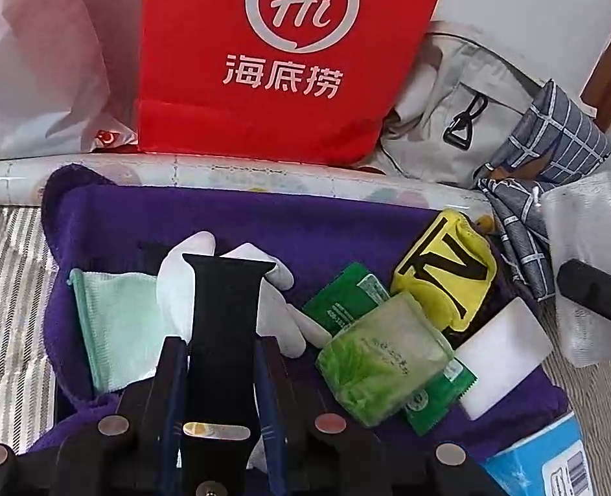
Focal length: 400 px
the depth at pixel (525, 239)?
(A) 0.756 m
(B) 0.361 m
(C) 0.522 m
(B) 0.361 m

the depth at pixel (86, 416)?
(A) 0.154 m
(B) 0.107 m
(A) 0.154 m

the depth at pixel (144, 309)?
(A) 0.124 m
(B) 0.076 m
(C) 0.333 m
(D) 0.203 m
(D) 0.203 m

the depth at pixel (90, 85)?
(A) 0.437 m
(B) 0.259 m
(B) 0.259 m

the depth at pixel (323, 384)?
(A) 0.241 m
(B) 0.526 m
(A) 0.241 m

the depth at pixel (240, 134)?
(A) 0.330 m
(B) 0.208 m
(A) 0.330 m

